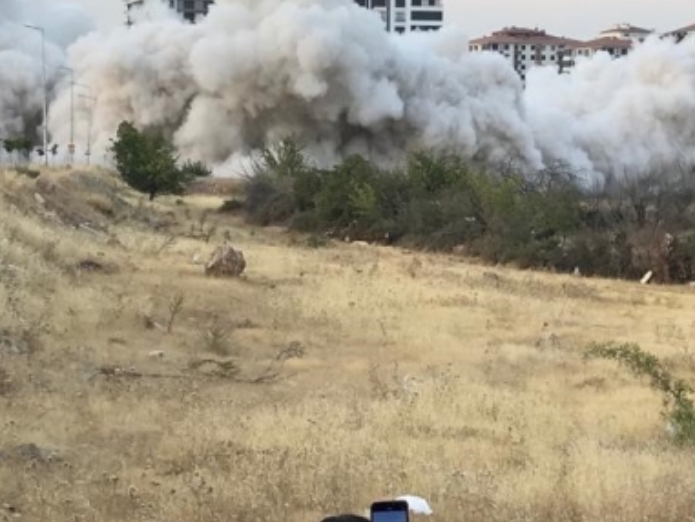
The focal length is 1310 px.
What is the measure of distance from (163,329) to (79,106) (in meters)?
53.1

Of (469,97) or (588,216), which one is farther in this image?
(469,97)

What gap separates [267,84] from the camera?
64.8m

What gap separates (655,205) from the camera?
35585 millimetres

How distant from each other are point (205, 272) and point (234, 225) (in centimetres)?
1897

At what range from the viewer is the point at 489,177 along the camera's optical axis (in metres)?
42.0

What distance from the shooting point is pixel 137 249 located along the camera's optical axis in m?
29.0

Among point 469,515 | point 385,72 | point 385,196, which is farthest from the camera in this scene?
point 385,72

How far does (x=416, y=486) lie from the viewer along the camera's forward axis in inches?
358

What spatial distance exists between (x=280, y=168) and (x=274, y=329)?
31.0 meters

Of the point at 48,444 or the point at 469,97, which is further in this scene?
the point at 469,97

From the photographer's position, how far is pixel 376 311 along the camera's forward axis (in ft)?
67.4

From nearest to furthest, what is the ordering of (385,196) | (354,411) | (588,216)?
(354,411) < (588,216) < (385,196)

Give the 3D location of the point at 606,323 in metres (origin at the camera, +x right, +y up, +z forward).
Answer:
(4.19, -1.02, 20.92)

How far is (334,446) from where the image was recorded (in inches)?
403

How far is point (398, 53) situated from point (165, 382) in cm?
5478

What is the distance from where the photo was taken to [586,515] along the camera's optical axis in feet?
27.7

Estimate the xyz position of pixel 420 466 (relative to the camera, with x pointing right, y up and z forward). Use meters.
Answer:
(0.55, -1.53, 9.73)

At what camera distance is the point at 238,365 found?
15356mm

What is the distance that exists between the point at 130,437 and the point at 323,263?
1884cm

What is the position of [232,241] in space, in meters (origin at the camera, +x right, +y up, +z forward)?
(-3.08, 0.51, 35.46)

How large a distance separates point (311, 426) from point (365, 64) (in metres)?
53.4

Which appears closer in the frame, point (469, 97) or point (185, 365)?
point (185, 365)
